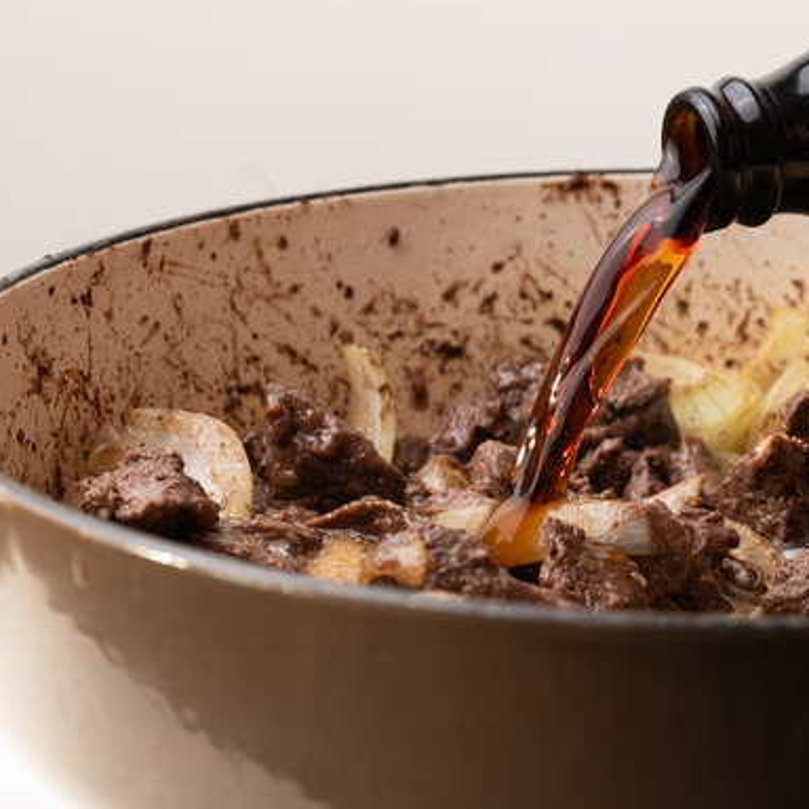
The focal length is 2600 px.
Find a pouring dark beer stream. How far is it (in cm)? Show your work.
Position in the image: (603, 344)
Edge pixels: (498, 559), (696, 137)
Apparent size = sqrt((696 - 498)^2 + (559 - 137)^2) = 466 px
Real size ≈ 8.5 cm
Depth = focal length * real size / apparent size = 2600 * 8.5 / 466 = 47.4 cm
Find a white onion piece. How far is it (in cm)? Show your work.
Position in the image: (190, 445)
Edge pixels: (108, 424), (251, 477)
Apparent size = sqrt((251 - 108)^2 + (477 - 424)^2) = 153 px
Real size ≈ 3.0 cm
Depth = focal length * real size / apparent size = 2600 * 3.0 / 153 = 51.0 cm
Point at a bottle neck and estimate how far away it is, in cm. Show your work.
Position in the image: (725, 150)
Edge pixels: (702, 89), (755, 224)
Apparent size = sqrt((755 - 702)^2 + (224 - 89)^2) = 145 px
Real size ≈ 2.5 cm
Depth = focal length * real size / apparent size = 2600 * 2.5 / 145 = 44.8 cm
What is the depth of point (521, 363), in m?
0.574
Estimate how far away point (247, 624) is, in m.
0.354
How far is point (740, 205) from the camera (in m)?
0.453
